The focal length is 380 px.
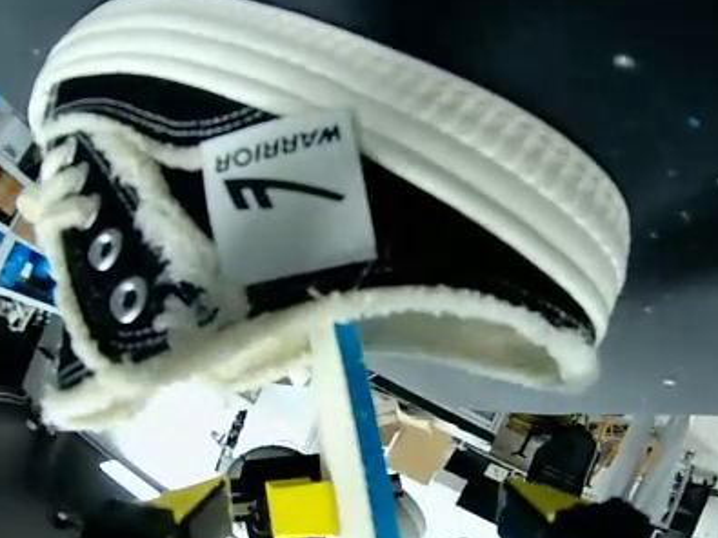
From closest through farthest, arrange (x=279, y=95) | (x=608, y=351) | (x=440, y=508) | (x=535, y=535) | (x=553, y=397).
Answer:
(x=535, y=535) → (x=279, y=95) → (x=608, y=351) → (x=553, y=397) → (x=440, y=508)

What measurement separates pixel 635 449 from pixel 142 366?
2.02 meters

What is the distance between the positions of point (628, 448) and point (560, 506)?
1.96m

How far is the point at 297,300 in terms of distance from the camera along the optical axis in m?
0.08

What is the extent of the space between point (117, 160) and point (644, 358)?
0.23m

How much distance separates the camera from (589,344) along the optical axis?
8.5 centimetres

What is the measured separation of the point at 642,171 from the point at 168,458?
4119 millimetres

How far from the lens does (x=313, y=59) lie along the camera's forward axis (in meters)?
0.09

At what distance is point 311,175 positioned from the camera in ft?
0.26

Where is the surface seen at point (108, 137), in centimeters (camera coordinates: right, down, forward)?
(-7.3, -4.3, 9.1)

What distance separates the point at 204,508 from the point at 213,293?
0.05 metres

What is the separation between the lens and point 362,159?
8.3 cm

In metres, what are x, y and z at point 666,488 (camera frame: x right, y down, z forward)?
(1.437, 0.913, 1.100)

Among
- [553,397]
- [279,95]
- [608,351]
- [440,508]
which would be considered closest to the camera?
[279,95]

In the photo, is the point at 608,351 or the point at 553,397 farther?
the point at 553,397

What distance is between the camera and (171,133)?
8.9cm

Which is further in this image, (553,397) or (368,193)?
(553,397)

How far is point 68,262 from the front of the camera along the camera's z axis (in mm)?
84

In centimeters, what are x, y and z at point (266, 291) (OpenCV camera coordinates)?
(-2.0, 0.4, 7.9)

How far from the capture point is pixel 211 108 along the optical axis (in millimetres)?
86

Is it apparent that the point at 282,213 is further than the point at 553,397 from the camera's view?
No

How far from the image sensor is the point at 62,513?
2.50m

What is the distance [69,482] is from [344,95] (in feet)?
15.97
